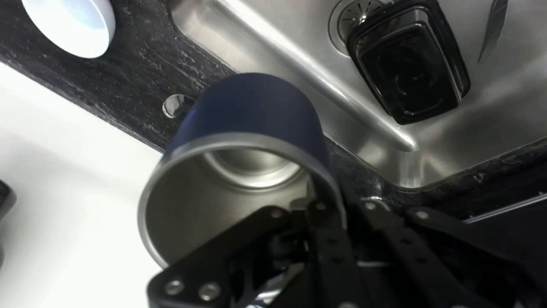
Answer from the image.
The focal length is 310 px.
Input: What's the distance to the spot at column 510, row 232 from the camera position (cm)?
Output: 46.7 centimetres
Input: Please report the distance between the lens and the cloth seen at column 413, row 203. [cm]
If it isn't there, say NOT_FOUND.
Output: NOT_FOUND
